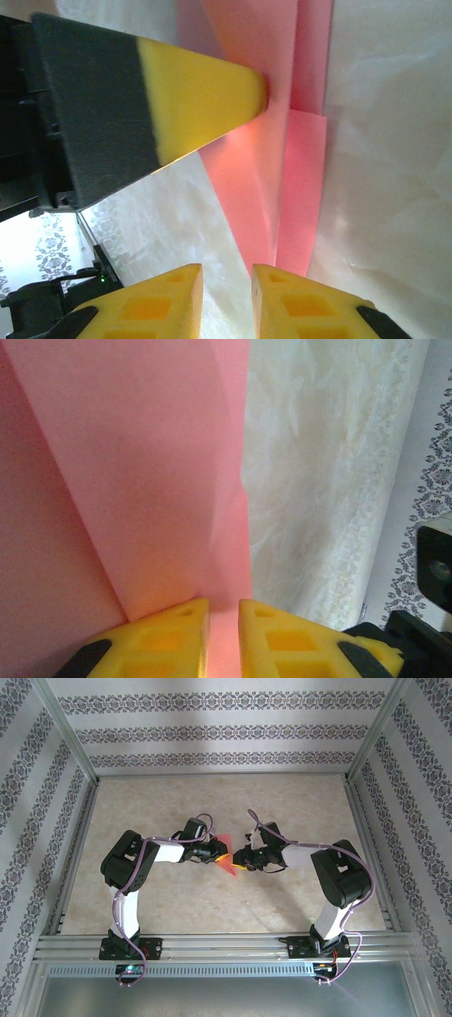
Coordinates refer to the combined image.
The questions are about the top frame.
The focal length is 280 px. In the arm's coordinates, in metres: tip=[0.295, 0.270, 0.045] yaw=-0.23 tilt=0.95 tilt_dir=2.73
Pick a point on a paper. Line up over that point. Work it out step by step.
Paper: at (282, 141)
Where the gripper would land: (297, 242)
Offset right in the picture ≈ -0.011 m
Offset up in the picture ≈ 0.041 m
Picture right, in the arm's axes = (cos(yaw), sin(yaw)) = (cos(-0.23), sin(-0.23)) = (0.974, -0.228)
Picture up, in the arm's axes = (-sin(yaw), cos(yaw)) = (0.228, 0.974)
Move = offset right * picture right + offset up * picture up = -0.011 * (0.974, -0.228) + 0.041 * (0.228, 0.974) = (-0.001, 0.042) m
Goal = tip + move = (0.295, 0.270) + (-0.001, 0.042) = (0.294, 0.312) m
Distance to move = sqrt((-0.001)^2 + 0.042^2) = 0.042 m
Lined up already (within 0.02 m)? 0.042 >= 0.02, so no
